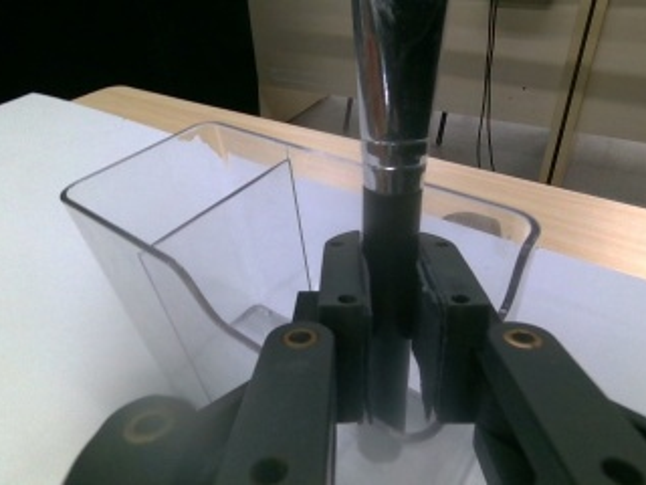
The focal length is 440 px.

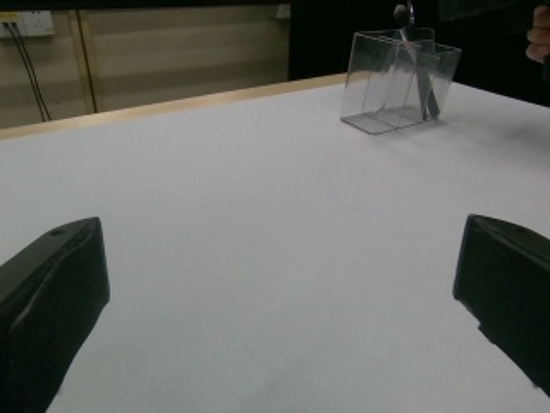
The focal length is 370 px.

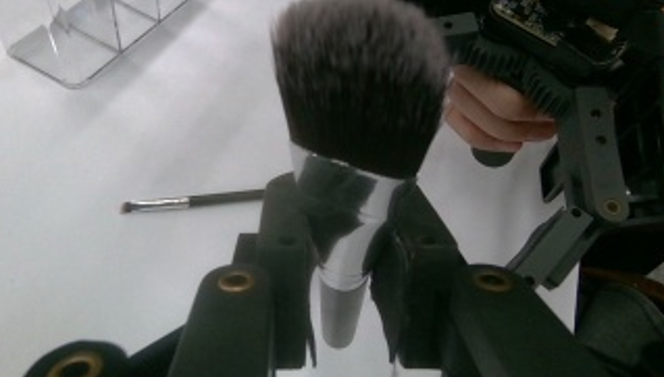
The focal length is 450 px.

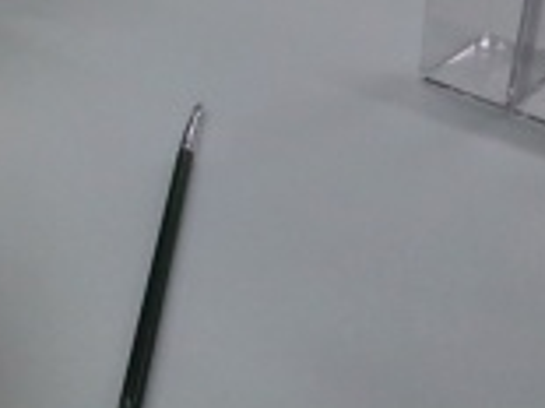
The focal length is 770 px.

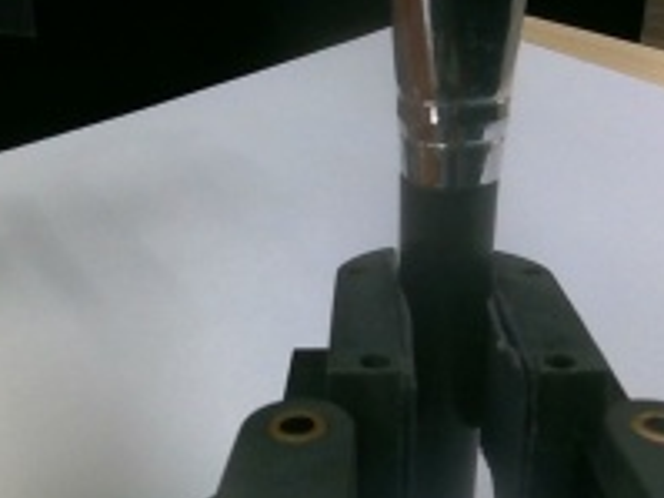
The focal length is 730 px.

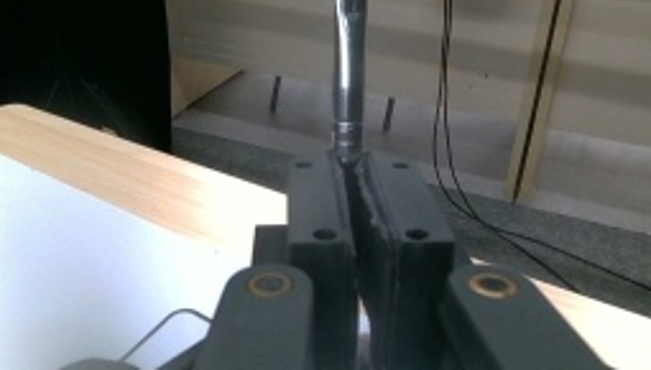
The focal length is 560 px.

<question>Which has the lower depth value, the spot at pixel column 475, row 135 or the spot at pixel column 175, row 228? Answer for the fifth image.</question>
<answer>The closer one is the spot at pixel column 475, row 135.</answer>
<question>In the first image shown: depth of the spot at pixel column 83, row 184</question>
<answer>It's 14.2 centimetres away.</answer>
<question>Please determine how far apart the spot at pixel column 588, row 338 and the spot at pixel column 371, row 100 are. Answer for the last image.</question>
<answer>The distance is about 163.8 centimetres.</answer>
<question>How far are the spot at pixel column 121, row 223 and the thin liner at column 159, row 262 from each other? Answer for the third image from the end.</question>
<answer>They're about 2.9 centimetres apart.</answer>
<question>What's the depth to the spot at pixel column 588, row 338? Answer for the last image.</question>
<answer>It's about 35.0 centimetres away.</answer>
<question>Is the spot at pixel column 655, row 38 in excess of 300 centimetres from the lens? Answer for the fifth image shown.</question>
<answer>nope</answer>
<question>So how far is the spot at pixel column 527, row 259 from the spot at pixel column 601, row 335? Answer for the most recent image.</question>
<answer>My estimate is 106.0 centimetres.</answer>
